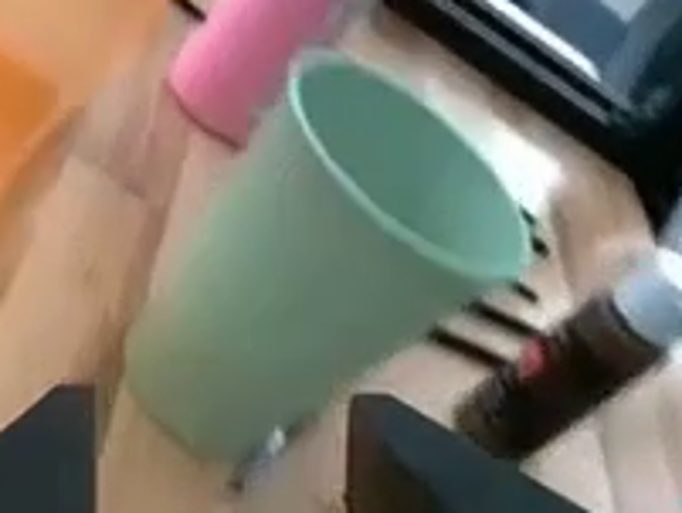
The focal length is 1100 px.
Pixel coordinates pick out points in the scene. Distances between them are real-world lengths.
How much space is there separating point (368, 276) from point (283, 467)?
0.096m

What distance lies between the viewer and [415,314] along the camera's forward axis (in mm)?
294

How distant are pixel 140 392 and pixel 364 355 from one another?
73mm

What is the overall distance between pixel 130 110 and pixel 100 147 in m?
0.034

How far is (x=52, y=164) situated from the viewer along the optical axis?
1.243ft

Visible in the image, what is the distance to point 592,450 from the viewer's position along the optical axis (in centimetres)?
49.3

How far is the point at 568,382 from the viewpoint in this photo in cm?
42.1

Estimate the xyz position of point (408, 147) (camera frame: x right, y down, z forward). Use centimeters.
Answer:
(1.9, -3.3, 34.4)

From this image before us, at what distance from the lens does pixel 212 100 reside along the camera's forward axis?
18.11 inches

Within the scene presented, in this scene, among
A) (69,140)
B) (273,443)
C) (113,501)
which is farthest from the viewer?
(69,140)

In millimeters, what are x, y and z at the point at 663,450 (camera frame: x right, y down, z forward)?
(142, 88, 536)

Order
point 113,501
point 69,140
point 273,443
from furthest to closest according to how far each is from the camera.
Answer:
point 69,140 > point 273,443 > point 113,501

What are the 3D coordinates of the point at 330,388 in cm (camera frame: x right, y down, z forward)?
(-0.4, 3.8, 31.9)

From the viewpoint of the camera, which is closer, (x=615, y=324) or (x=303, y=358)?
(x=303, y=358)

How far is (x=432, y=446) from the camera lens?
0.306ft

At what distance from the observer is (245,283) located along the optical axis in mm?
303

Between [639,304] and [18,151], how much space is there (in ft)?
0.723

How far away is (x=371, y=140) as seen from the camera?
0.341 m

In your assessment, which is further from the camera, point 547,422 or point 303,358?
point 547,422

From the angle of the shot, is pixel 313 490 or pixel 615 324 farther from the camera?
pixel 615 324

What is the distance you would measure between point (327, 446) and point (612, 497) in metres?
0.157

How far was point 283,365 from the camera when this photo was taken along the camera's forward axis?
310mm

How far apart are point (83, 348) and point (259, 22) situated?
0.579 feet
